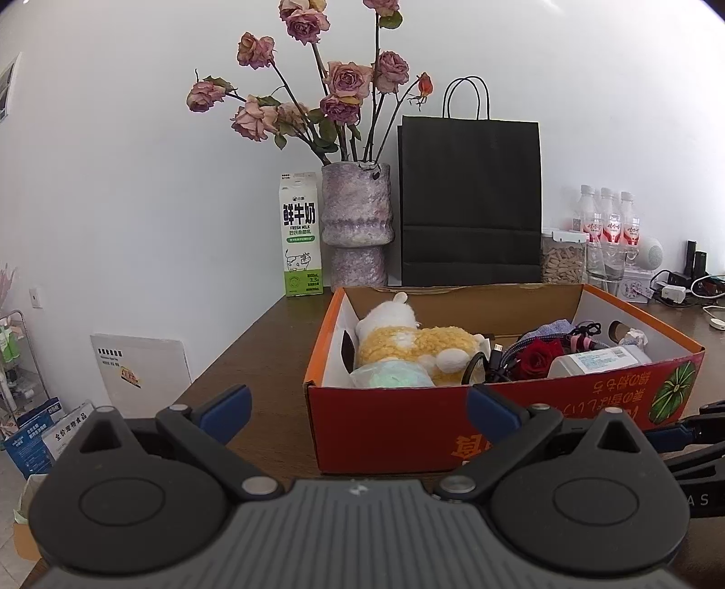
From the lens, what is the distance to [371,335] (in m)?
0.284

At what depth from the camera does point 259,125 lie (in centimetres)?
43.6

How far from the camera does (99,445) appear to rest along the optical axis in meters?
0.068

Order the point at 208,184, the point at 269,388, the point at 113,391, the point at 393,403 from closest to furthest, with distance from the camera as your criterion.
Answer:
the point at 393,403 < the point at 269,388 < the point at 208,184 < the point at 113,391

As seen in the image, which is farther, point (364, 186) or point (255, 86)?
point (255, 86)

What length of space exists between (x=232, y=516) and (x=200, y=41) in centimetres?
93.1

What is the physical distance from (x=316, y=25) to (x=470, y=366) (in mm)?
475

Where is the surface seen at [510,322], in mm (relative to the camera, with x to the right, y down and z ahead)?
(190, 24, 397)

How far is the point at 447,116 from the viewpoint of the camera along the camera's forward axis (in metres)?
0.577

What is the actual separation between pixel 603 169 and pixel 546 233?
27.5cm

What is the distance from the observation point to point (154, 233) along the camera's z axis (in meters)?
0.732

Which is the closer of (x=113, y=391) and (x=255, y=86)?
(x=255, y=86)

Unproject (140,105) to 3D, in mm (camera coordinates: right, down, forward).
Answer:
(-570, -514, 631)

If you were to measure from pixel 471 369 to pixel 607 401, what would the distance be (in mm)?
108

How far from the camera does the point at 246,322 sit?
0.772 metres

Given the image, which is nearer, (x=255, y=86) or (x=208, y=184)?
(x=255, y=86)

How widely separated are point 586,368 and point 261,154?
2.272ft

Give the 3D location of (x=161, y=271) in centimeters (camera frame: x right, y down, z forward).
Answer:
(-50.6, -8.1, 75.9)

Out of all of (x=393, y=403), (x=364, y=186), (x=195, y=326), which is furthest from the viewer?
(x=195, y=326)

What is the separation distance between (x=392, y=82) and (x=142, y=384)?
1035 mm

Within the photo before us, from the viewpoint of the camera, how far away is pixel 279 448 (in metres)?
0.231

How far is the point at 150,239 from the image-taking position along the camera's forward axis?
2.421 feet

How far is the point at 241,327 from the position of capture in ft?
2.547
